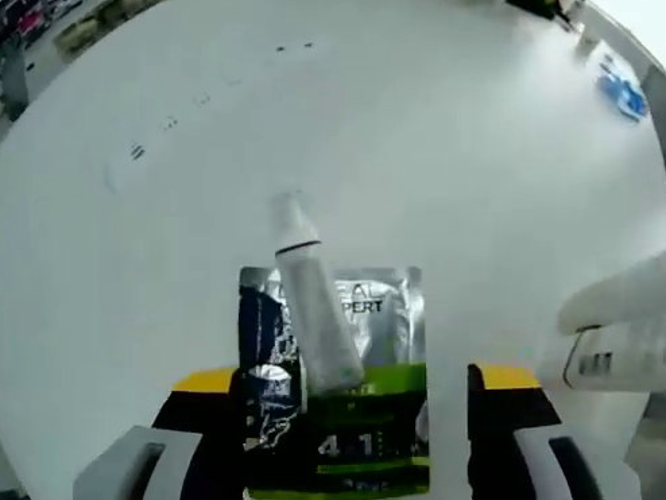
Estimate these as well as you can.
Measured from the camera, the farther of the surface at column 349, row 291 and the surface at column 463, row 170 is the surface at column 463, row 170.
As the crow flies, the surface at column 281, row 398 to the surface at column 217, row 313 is 7 cm.
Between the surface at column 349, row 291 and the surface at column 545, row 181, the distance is 22 cm.
